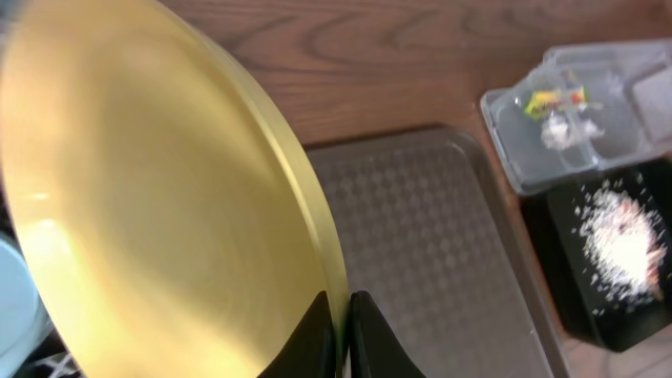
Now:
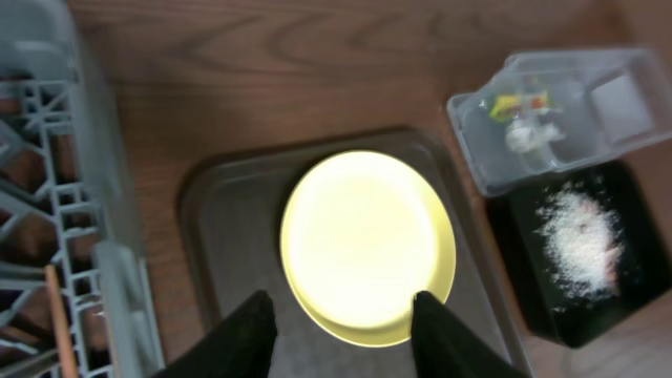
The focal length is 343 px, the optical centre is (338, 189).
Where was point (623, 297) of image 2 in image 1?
[665, 302]
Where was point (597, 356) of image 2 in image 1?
[640, 362]
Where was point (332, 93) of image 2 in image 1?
[365, 91]
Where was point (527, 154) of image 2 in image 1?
[565, 152]
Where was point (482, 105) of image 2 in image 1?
[516, 102]
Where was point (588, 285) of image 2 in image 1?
[628, 287]
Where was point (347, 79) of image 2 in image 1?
[380, 77]
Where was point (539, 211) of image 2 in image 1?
[576, 210]
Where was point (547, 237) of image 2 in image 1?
[585, 238]
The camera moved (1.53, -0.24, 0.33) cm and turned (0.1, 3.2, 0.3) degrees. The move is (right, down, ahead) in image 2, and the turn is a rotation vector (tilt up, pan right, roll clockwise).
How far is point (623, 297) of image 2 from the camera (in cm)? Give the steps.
Match in image 1: (665, 302)
Lens distortion: small
With the camera's turn undone = (665, 302) rotated by (-0.1, -3.2, -0.3) degrees = (631, 296)
Disparity in x = 631 - 623 = 8 px, too small to triangulate
Depth ≈ 46.3 cm
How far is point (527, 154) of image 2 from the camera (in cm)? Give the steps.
Match in image 1: (565, 152)
Lens distortion: small
With the camera's turn undone = (565, 152) rotated by (-0.1, -3.2, -0.3) degrees = (538, 153)
Disparity in x = 538 - 527 = 11 px
Pixels from centre = 538 - 338 = 200 px
Depth = (focal length × move right - pixels from centre × move ahead) / disparity = (343 × 1.53 - 200 × 0.33) / 11 = (524.79 - 66) / 11 = 458.79 / 11 = 41.7 cm
